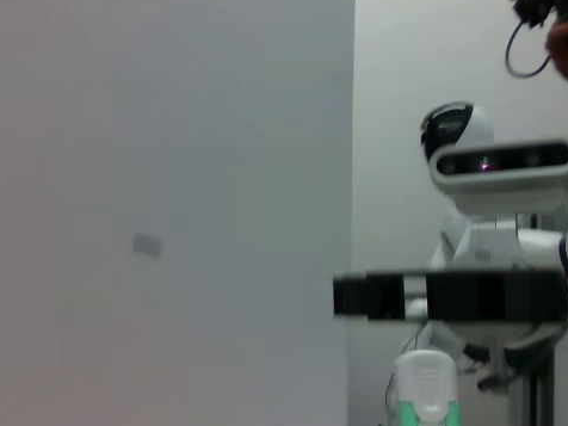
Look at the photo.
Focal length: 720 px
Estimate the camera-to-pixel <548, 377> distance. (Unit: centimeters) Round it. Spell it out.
One hundred eighty-eight centimetres.
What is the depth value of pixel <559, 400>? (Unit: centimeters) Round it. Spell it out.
One hundred eighty-seven centimetres.
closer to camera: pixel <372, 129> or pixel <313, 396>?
Pixel <313, 396>.
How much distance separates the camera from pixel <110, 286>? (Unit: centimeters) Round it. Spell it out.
Seventy-three centimetres.
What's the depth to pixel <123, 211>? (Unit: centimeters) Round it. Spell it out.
Seventy-four centimetres.
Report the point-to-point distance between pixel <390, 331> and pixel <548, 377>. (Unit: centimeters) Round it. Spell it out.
Sixty centimetres.
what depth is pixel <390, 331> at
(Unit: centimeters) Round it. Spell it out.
Two hundred thirty-eight centimetres.
